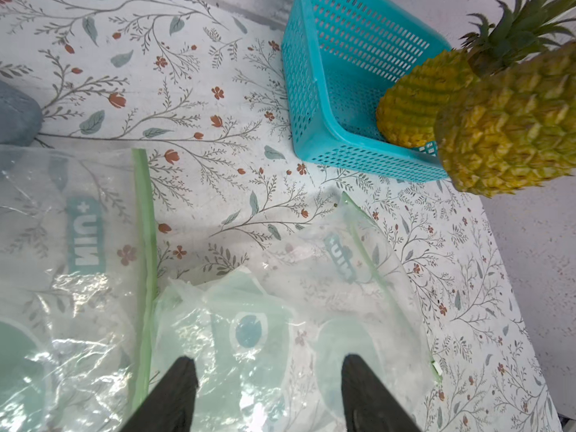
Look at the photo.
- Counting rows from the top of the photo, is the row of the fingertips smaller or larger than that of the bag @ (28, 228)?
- larger
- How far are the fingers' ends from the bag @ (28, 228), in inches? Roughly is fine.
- 9 inches
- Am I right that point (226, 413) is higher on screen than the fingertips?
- no
